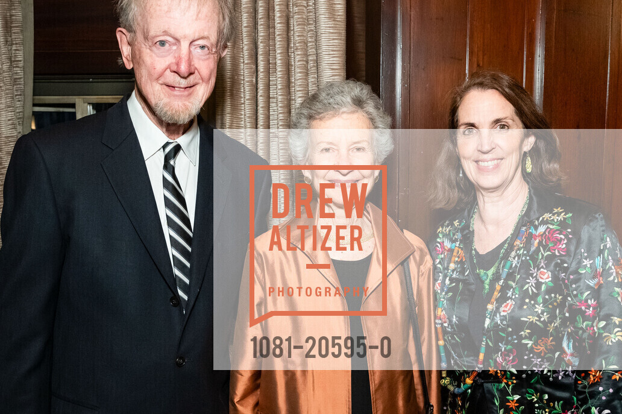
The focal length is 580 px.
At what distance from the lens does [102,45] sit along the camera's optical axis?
219 centimetres

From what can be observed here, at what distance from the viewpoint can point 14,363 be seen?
4.04 ft

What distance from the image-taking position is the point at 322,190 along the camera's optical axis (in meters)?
1.39

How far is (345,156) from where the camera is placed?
4.52ft

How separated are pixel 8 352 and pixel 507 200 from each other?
120cm

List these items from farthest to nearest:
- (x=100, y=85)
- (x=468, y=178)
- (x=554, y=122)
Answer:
1. (x=100, y=85)
2. (x=554, y=122)
3. (x=468, y=178)

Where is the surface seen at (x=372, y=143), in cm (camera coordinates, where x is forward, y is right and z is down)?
(141, 15, -15)

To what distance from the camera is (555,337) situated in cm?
131

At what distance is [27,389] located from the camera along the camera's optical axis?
1.24 meters

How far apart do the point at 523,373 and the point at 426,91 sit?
0.97m

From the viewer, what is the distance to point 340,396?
1305 mm

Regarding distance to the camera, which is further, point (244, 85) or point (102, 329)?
point (244, 85)

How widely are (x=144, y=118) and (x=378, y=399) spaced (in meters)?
0.85

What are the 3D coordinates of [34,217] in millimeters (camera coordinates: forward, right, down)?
(1215, -576, 24)

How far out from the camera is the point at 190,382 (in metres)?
1.30

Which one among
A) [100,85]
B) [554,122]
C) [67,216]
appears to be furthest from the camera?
[100,85]

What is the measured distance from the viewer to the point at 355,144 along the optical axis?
4.54 ft

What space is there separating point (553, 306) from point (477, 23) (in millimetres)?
992

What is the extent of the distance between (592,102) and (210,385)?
4.87 ft

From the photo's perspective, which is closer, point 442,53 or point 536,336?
point 536,336

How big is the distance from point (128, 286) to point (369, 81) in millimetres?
1183

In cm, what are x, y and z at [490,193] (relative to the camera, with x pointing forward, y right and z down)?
(145, 45, -3)
